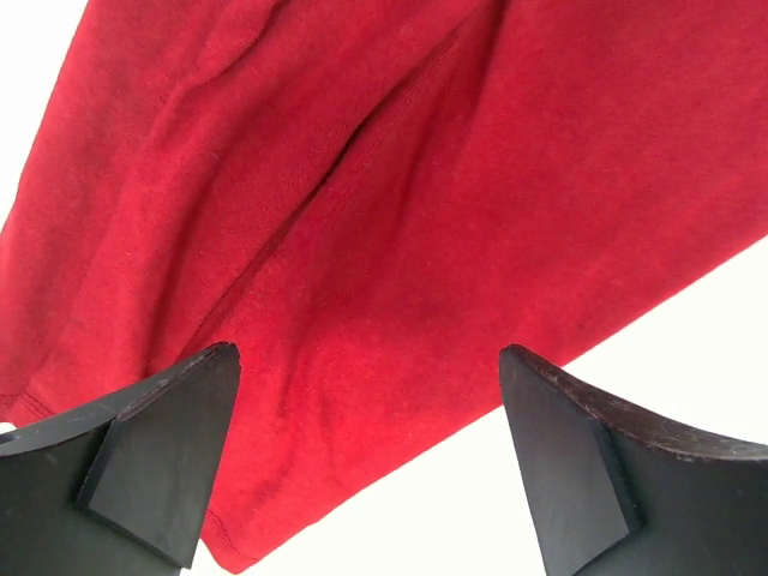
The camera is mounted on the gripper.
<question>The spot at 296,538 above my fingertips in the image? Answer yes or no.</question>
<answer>no</answer>
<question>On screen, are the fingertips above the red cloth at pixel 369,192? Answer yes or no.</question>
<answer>no</answer>
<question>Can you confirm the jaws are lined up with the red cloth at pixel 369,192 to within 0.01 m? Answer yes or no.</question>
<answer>no</answer>
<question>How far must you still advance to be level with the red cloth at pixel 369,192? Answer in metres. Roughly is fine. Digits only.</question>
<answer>0.04</answer>
